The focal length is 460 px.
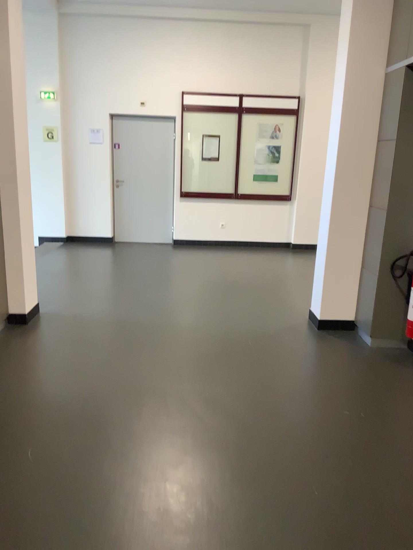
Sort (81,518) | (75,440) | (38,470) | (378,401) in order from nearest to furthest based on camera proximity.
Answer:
(81,518)
(38,470)
(75,440)
(378,401)

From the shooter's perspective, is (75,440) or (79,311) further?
(79,311)

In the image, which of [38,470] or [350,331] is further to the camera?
[350,331]

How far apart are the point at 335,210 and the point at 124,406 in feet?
7.51

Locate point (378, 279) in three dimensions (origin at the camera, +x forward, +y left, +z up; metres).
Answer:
(3.56, -1.33, -0.05)

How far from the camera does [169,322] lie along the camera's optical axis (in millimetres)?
4031

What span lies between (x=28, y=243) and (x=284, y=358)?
2267mm

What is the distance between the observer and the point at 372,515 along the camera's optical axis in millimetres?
1917

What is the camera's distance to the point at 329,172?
374 cm

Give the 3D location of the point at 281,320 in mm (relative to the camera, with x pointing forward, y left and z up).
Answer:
(4184, -679, -427)

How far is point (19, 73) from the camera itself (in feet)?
11.5

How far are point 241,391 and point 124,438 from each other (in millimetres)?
840

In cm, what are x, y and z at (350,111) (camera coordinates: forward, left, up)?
(356, -111, 126)

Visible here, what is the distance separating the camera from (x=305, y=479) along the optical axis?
2113mm

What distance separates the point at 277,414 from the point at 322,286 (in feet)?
5.30

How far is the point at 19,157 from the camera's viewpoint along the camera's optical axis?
3592mm

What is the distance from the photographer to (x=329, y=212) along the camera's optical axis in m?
3.80

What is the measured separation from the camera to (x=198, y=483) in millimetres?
2055

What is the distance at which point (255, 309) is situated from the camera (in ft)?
14.5

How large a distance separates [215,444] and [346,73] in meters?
2.85

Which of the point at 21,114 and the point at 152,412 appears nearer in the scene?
the point at 152,412

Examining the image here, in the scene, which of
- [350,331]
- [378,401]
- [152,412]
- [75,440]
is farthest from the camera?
[350,331]

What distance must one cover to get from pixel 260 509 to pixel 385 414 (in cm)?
113
